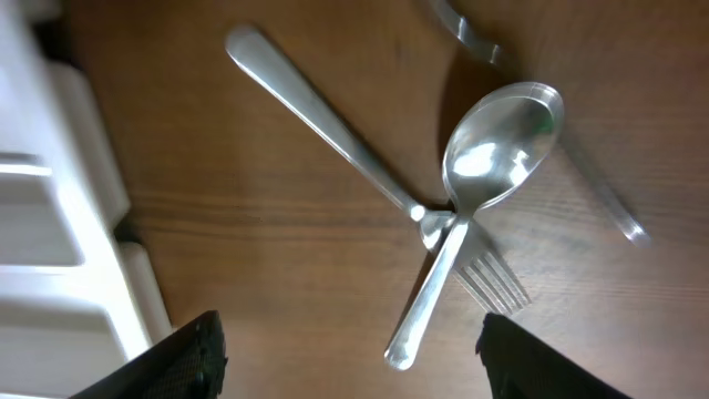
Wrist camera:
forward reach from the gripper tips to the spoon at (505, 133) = 0.083 m
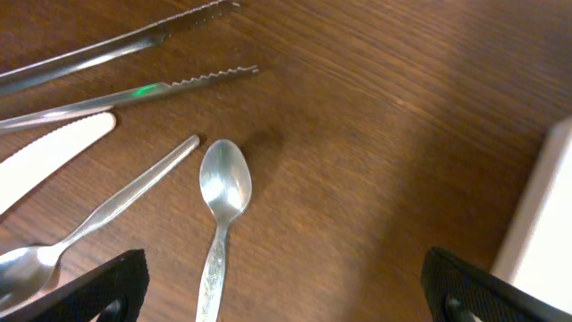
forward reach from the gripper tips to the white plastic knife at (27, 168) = 0.071 m
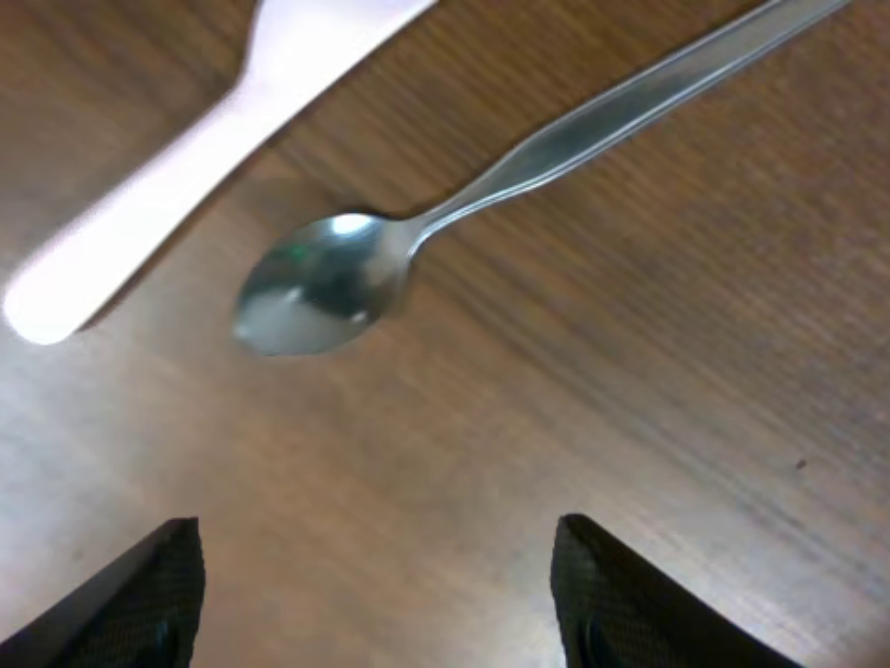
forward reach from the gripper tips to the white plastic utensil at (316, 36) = 0.062 m
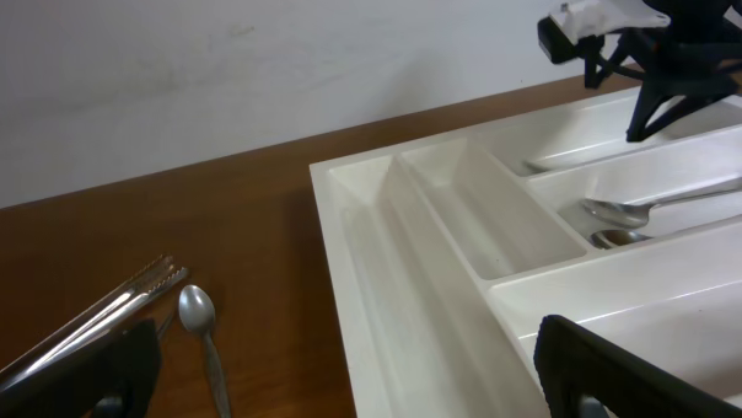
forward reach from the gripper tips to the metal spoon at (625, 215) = 0.233 m
